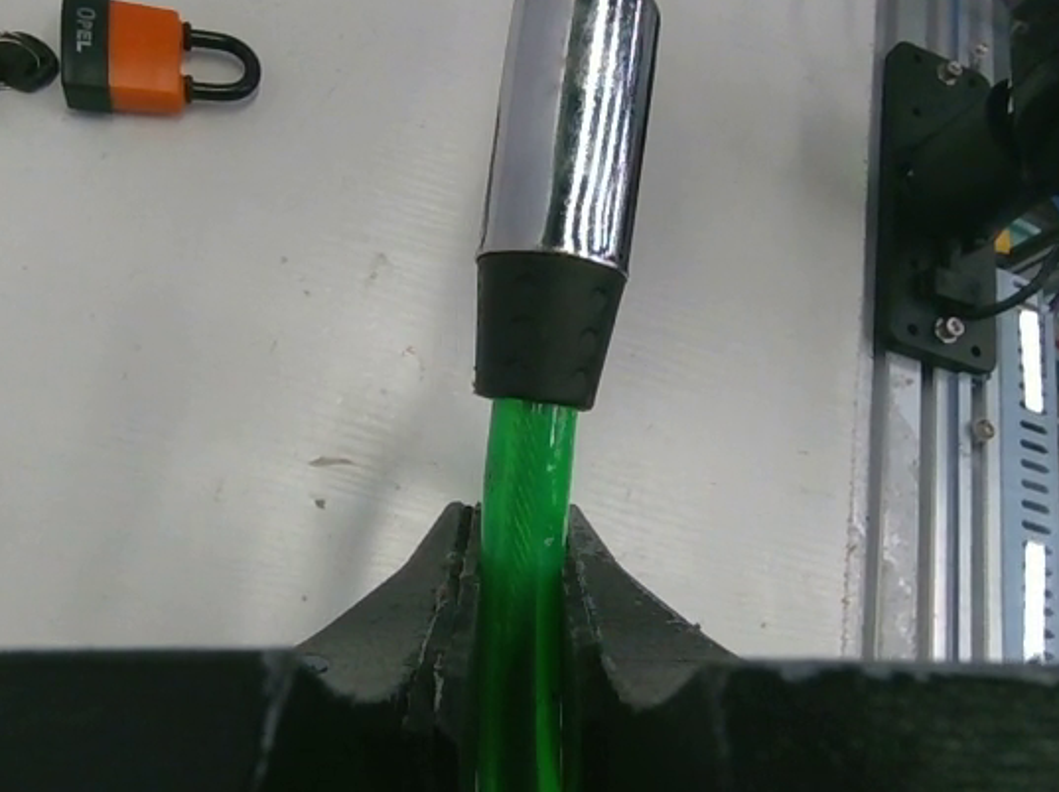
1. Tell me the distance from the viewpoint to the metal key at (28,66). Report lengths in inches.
11.7 in.
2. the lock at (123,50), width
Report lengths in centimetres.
4.2 cm.
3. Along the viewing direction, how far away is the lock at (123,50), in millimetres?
294 mm.
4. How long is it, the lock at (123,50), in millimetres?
71 mm.
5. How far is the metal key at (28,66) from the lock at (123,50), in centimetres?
3.8 cm.
